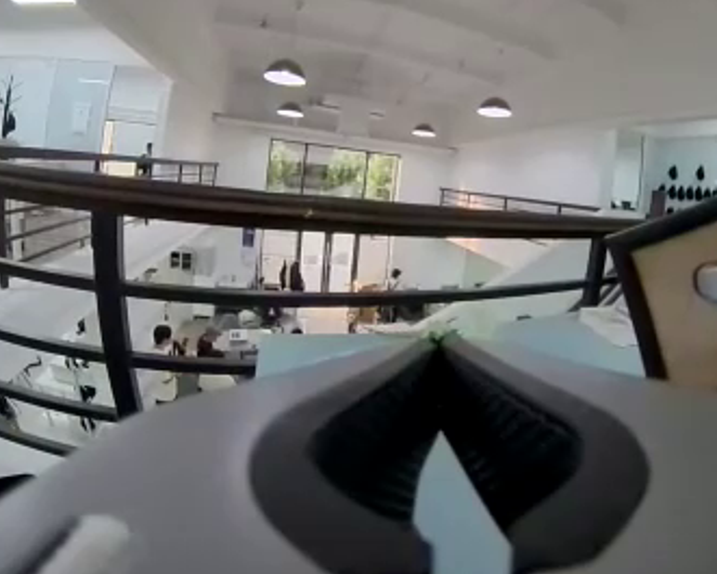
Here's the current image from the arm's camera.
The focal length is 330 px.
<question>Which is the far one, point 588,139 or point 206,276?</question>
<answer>point 206,276</answer>
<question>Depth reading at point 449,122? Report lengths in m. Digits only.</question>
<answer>5.69</answer>
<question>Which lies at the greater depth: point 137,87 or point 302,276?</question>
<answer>point 302,276</answer>
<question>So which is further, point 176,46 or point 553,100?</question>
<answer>point 553,100</answer>
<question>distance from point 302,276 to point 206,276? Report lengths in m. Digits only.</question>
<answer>1.86</answer>
